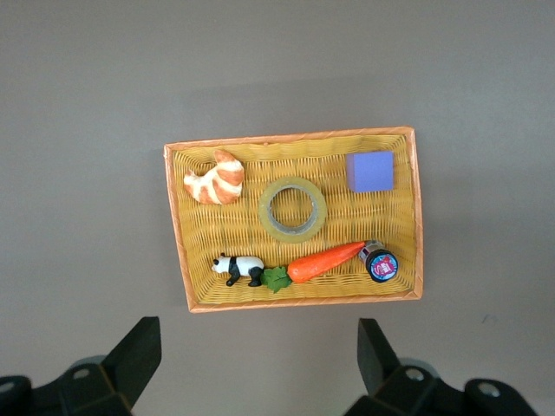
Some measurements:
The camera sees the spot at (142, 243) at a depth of 62 centimetres.
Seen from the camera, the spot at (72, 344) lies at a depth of 65 centimetres.
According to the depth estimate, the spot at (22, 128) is 59 centimetres from the camera.
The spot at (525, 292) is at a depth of 62 centimetres.
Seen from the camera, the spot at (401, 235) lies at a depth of 57 centimetres.
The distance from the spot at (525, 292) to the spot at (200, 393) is 65 centimetres.
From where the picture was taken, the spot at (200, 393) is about 66 centimetres away.
